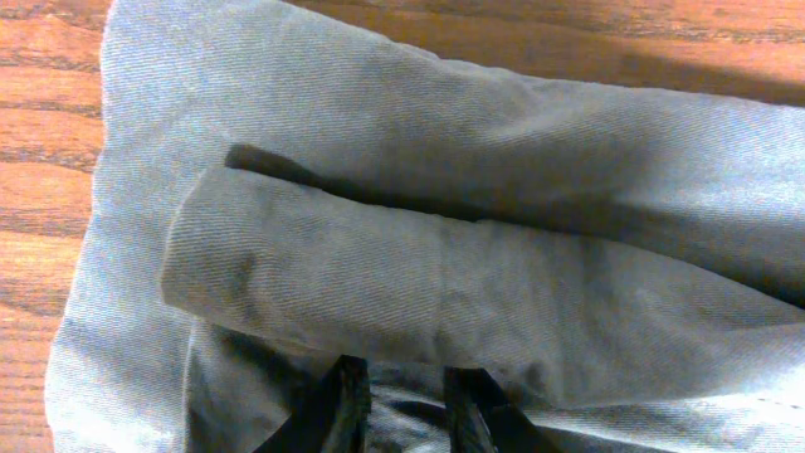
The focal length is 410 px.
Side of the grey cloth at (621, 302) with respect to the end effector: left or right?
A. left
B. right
B
